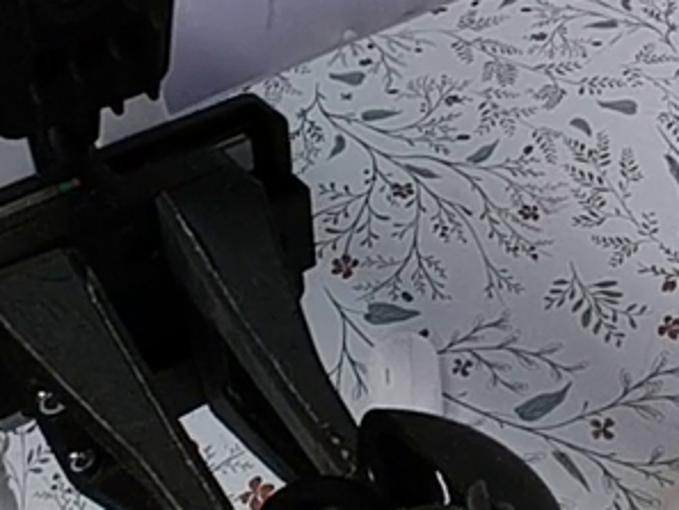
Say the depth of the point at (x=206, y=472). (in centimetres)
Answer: 12.7cm.
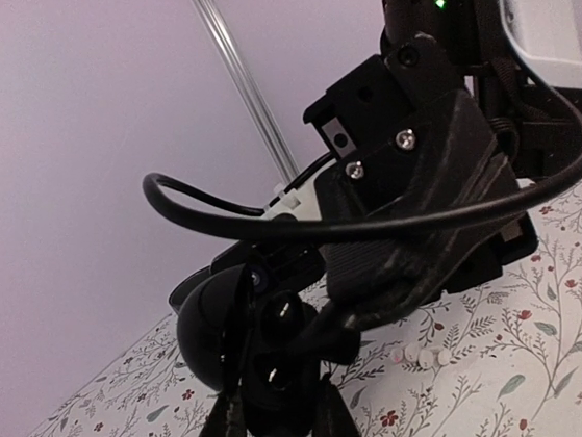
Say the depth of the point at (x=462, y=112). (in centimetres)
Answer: 9.3cm.
